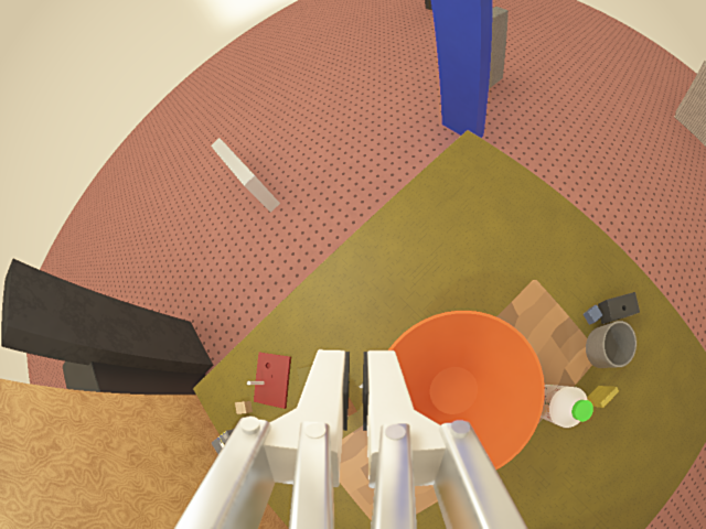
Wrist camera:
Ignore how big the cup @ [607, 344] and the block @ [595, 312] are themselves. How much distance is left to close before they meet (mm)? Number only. 15
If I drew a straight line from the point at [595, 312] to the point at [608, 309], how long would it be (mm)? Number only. 29
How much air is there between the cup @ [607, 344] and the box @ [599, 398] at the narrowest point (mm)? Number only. 34
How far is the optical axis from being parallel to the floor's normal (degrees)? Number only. 25
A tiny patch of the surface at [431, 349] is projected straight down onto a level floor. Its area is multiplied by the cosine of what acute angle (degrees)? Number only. 58
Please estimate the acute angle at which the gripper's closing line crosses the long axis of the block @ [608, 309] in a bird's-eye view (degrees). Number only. 5
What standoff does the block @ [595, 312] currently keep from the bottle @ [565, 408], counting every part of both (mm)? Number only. 137
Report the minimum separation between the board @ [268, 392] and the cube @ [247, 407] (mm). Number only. 12
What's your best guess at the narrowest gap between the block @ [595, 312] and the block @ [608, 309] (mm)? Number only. 9
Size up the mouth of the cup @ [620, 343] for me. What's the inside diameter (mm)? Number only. 75
